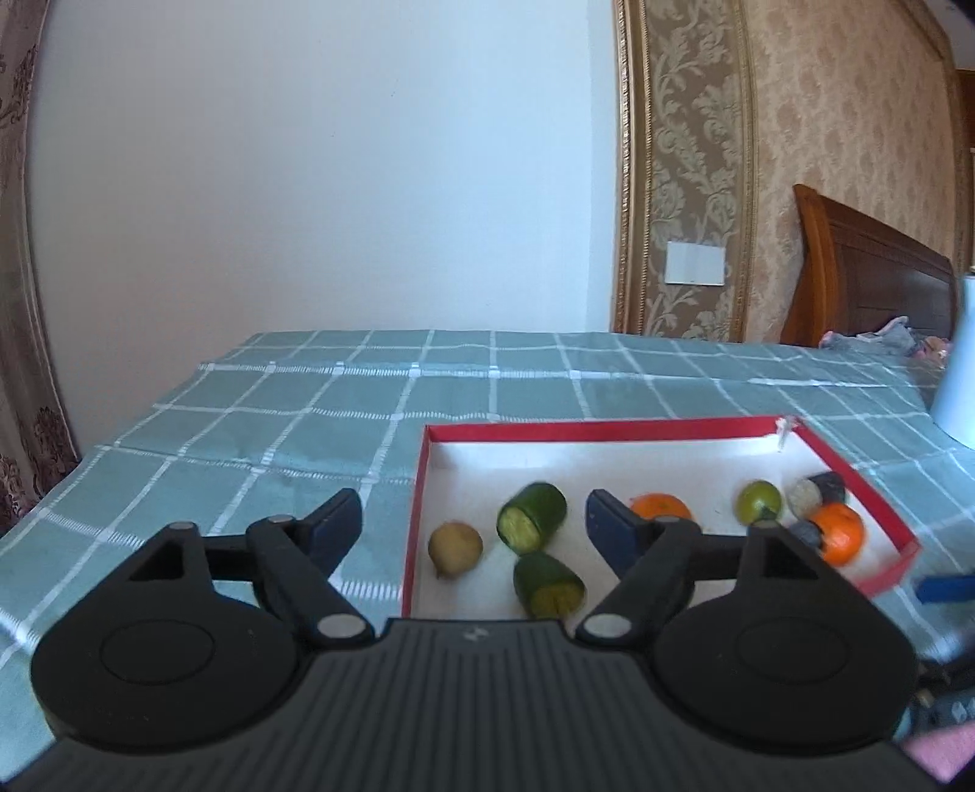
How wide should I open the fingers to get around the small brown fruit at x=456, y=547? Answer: 2.8 cm
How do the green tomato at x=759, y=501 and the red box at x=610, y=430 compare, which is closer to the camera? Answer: the green tomato
